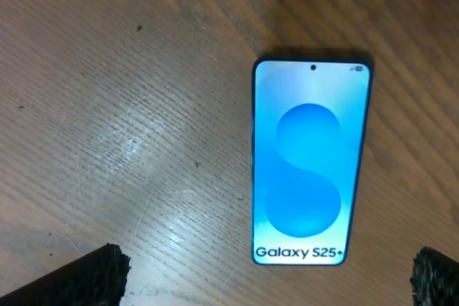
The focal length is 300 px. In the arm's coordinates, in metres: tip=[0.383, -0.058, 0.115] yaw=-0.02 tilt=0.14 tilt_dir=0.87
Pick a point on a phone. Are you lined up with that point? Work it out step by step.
Phone: at (310, 108)
Spot straight below the gripper: (256, 148)
Gap right in the image ≈ 0.034 m
Gap up in the image ≈ 0.028 m
Image right, in the arm's axes = (cos(yaw), sin(yaw)) = (cos(-0.02), sin(-0.02)) = (1.000, -0.020)
Image up, in the arm's axes = (-sin(yaw), cos(yaw)) = (0.020, 1.000)
Move = gap right × image right + gap up × image up = 0.034 × (1.000, -0.020) + 0.028 × (0.020, 1.000) = (0.035, 0.027) m
New position = tip + move = (0.383, -0.058) + (0.035, 0.027) = (0.418, -0.031) m
Distance to move = √(0.035² + 0.027²) = 0.044 m
Lined up (within 0.02 m)? 0.044 ≥ 0.02, so no
